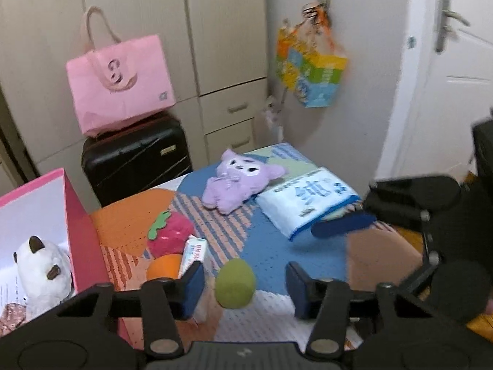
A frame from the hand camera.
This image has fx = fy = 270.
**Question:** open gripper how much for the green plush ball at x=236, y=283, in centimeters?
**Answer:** 4.0 cm

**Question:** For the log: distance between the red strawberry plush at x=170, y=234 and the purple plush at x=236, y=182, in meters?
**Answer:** 0.114 m

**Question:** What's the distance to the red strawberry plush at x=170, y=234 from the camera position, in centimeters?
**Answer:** 29.3 cm

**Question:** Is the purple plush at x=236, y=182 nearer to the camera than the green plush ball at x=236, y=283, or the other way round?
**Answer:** The green plush ball

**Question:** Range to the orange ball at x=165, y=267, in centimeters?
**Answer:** 26.0 cm

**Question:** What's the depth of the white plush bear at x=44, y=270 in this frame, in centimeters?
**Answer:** 22.7 cm

